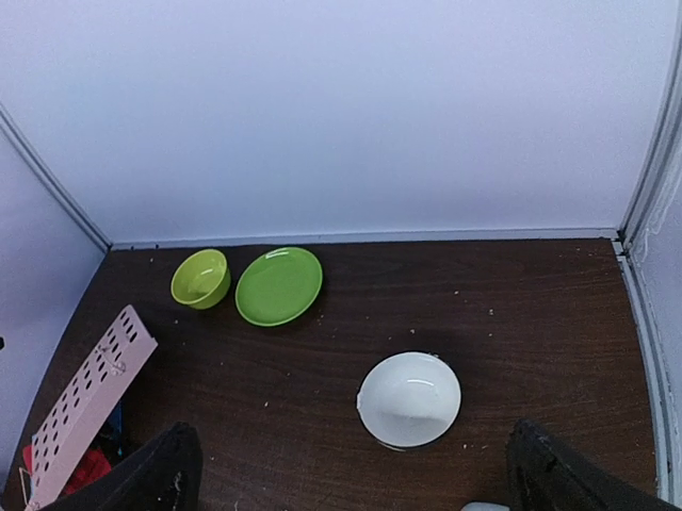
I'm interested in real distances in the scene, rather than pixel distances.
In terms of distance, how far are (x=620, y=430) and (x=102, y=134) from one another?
947mm

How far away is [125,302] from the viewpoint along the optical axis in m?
0.663

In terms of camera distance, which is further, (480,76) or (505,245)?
(505,245)

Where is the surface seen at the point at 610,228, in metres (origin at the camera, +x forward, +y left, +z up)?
(0.502, -0.450, 0.042)

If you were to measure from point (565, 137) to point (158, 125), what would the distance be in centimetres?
62.7

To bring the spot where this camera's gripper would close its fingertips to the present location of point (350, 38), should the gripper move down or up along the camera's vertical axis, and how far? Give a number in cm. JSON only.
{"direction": "up", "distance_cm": 31.2}

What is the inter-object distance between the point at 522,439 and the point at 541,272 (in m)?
0.474

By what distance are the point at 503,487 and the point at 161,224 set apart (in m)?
0.788

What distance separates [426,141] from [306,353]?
1.121ft

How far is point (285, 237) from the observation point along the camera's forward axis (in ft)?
2.200

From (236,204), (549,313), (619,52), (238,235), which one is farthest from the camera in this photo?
(238,235)

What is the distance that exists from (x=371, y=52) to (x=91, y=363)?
0.689m

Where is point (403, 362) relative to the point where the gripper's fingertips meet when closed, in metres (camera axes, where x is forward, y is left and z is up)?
(0.309, -0.064, -0.072)

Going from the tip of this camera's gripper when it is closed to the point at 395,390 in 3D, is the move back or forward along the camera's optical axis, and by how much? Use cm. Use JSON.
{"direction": "forward", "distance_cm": 31.5}

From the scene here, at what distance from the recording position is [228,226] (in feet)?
2.264

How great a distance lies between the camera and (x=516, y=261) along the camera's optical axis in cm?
51.2

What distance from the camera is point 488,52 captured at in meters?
0.358

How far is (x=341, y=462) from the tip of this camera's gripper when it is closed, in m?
0.358

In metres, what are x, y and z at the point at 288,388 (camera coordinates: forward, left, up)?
(0.471, 0.080, -0.186)

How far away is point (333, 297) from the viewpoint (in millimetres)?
553

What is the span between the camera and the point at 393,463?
375 millimetres

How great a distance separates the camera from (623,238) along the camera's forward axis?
0.492 meters

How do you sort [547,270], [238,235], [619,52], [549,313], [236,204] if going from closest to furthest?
[619,52]
[549,313]
[547,270]
[236,204]
[238,235]

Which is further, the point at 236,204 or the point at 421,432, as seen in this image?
the point at 236,204

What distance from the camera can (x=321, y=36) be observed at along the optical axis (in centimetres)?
38.5

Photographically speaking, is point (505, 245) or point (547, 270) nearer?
point (547, 270)

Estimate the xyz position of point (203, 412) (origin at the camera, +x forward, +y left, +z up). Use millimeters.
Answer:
(471, 212, -236)
